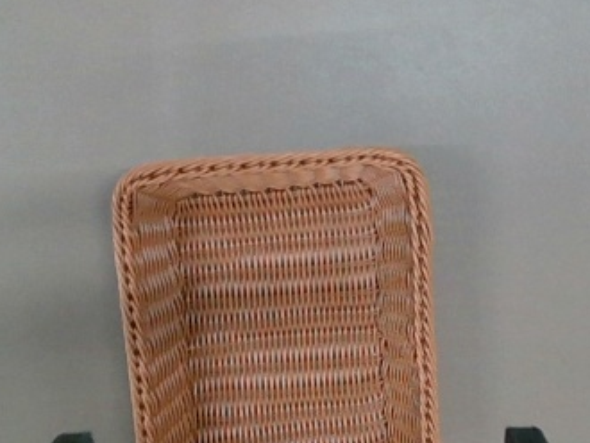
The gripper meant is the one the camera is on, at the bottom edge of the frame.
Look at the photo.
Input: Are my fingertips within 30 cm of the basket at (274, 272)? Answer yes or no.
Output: no
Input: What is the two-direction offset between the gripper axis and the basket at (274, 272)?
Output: left 4.9 cm and down 6.2 cm
